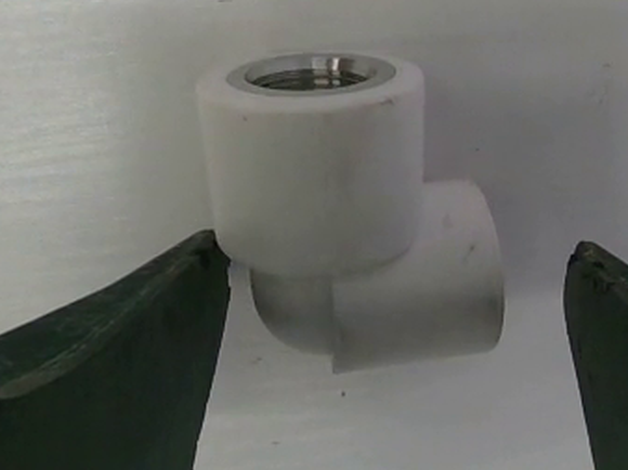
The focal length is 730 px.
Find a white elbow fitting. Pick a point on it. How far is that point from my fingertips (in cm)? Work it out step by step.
Where the fingertips would meet: pixel (392, 252), depth ≈ 14.9 cm
White elbow fitting: pixel (376, 262), depth ≈ 12.1 cm
Forward = object depth - fingertip depth = 12.1 - 14.9 = -2.8 cm
Right of the fingertips ≈ -0.2 cm
Down from the fingertips ≈ -0.2 cm
Straight-line distance = √(forward² + right² + down²) = √((-2.8)² + (-0.2)² + (-0.2)²) = 2.8 cm
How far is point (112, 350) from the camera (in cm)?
9.1
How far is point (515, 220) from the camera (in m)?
0.159
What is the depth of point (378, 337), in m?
0.126
